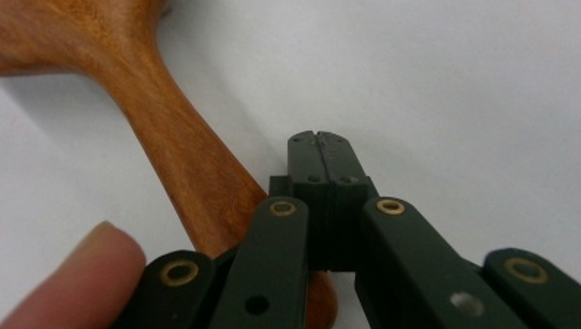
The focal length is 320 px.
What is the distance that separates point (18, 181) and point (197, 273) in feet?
0.439

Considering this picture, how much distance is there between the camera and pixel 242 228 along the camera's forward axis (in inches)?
3.77

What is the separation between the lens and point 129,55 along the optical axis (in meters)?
0.099

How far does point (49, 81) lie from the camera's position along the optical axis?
0.481 ft

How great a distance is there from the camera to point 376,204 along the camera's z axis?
0.260 ft

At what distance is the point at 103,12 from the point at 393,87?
11.4cm

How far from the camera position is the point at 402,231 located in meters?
0.069

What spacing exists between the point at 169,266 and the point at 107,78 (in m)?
0.067

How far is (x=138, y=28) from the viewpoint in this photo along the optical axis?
10.2cm

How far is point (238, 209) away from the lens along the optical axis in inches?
3.80

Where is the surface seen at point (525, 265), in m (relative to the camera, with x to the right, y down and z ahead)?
(0.046, 0.020, 0.062)

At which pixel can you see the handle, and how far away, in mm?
(181, 150), 97 mm

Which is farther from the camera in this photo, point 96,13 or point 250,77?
point 250,77

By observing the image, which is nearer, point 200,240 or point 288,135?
point 200,240

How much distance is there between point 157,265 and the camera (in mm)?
65

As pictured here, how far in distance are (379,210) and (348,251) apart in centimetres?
1.9

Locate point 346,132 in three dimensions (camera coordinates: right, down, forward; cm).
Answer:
(2.5, -1.4, 14.3)

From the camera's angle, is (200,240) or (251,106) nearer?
(200,240)
